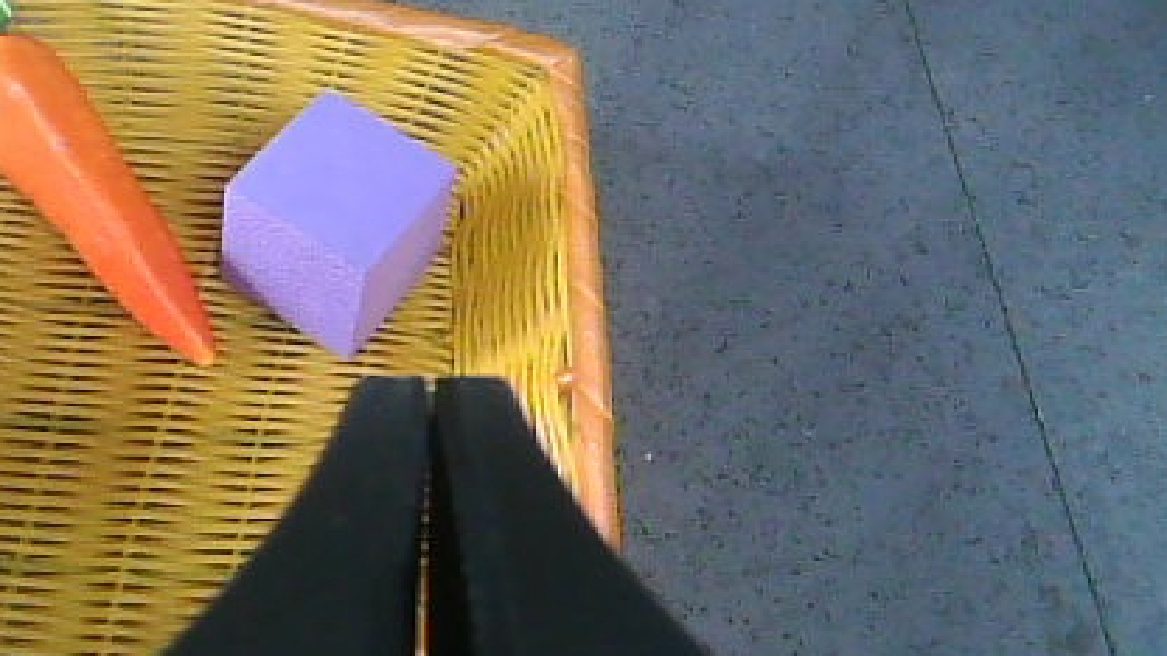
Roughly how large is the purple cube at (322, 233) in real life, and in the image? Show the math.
Real size ≈ 8.0 cm
Endpoints: (273, 308), (394, 126)
Apparent size = √((394 - 273)² + (308 - 126)²) = 219 px
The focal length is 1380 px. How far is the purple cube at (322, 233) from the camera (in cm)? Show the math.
Depth = focal length · real size / apparent size = 1380 · 8.0 / 219 = 50.4 cm
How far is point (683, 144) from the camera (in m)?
0.630
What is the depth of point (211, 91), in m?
0.548
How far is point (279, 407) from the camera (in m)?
0.494
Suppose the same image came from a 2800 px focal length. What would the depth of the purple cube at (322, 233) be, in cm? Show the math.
Depth = focal length · real size / apparent size = 2800 · 8.0 / 219 = 102.3 cm
